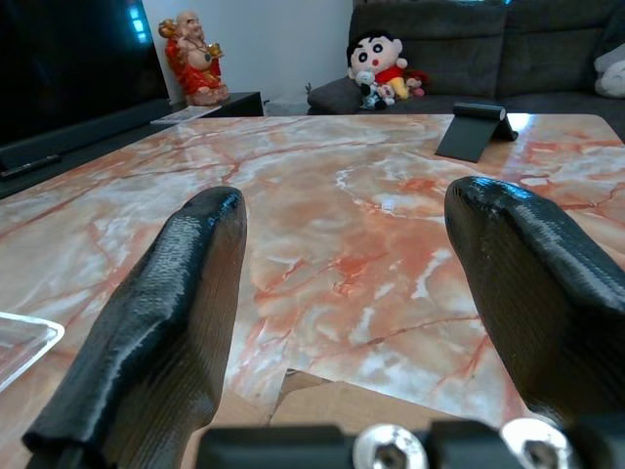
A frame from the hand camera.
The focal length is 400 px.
The surface at (574, 169) has a depth from the camera of 48 cm.
A string stretched from the surface at (282, 360) to the surface at (574, 169) would measure 43 cm.
The surface at (559, 185) is at a depth of 45 cm.
The z-distance from the camera to the surface at (328, 291) is 33 cm.
In this image, the depth of the surface at (56, 353) is roughly 31 cm.
